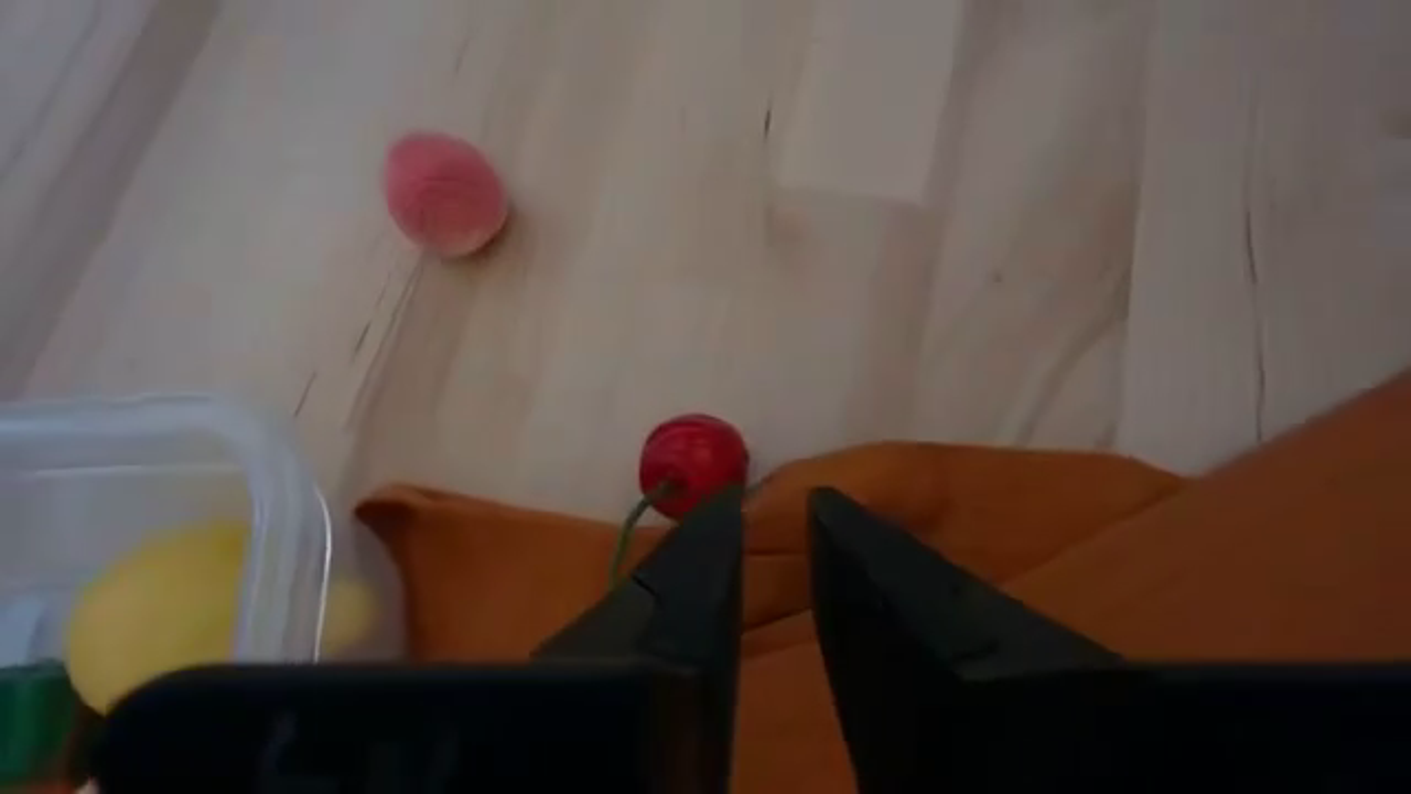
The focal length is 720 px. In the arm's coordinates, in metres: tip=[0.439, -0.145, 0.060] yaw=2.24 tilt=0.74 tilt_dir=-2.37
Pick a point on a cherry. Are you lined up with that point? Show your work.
Cherry: at (693, 459)
Spot straight below the gripper: (777, 570)
Offset right in the image ≈ -0.018 m
Offset up in the image ≈ 0.023 m
Image right, in the arm's axes = (cos(yaw), sin(yaw)) = (cos(2.24), sin(2.24)) = (-0.620, 0.784)
Image up, in the arm's axes = (-sin(yaw), cos(yaw)) = (-0.784, -0.620)
Move = offset right × image right + offset up × image up = -0.018 × (-0.620, 0.784) + 0.023 × (-0.784, -0.620) = (-0.007, -0.028) m
Goal = tip + move = (0.439, -0.145) + (-0.007, -0.028) = (0.432, -0.173) m
Length of the move = √((-0.007)² + (-0.028)²) = 0.029 m
Lined up (within 0.02 m)? 0.029 ≥ 0.02, so no
